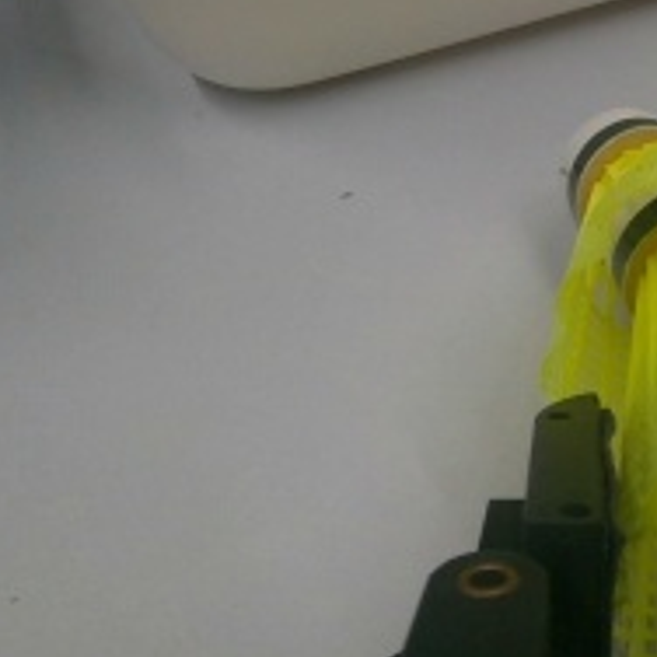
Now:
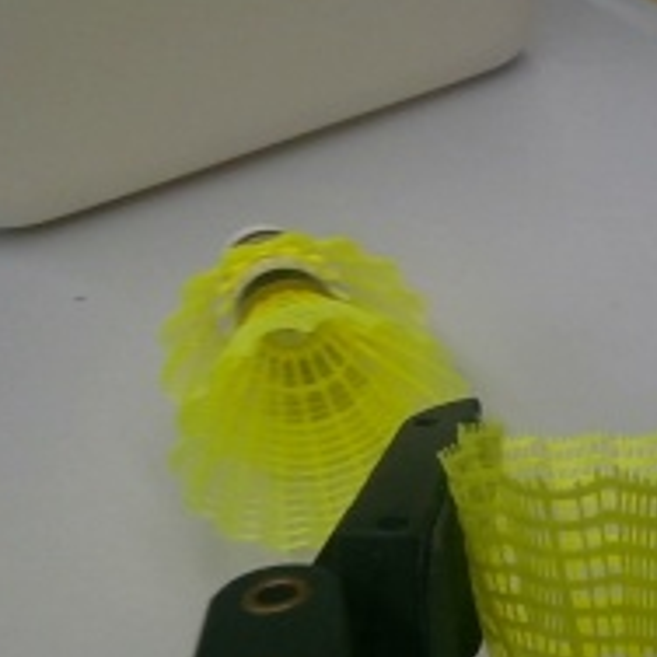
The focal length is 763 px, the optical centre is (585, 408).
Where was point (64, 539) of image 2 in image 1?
[341, 578]
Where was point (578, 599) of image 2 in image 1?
moved
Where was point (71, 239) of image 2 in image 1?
[331, 111]
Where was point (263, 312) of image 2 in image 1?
out of view
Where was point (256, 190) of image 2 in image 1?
[574, 66]
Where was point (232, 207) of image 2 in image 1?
[543, 87]
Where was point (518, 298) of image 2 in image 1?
out of view
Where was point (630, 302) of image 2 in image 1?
out of view
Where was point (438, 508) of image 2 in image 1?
on the gripper
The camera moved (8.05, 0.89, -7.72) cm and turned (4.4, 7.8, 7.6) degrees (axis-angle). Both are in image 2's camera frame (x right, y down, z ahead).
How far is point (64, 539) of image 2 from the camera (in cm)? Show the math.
Match in image 1: (341, 578)
Lens distortion: small
Corrected for the turn = (341, 578) rotated by (-4.4, -7.8, -7.6) degrees = (245, 692)
Parallax in x = 245 - 64 = 181 px
Pixels from centre = 245 - 585 = -340 px
Depth = (focal length * move right - pixels from centre * move ahead) / parallax = (763 * 8.05 - (-340) * (-7.72)) / 181 = (6142.15 - 2624.8) / 181 = 3517.35 / 181 = 19.4 cm
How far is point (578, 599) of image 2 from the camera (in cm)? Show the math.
Match in image 1: it moved, so can't triangulate
Estimated depth ~ 7.7 cm
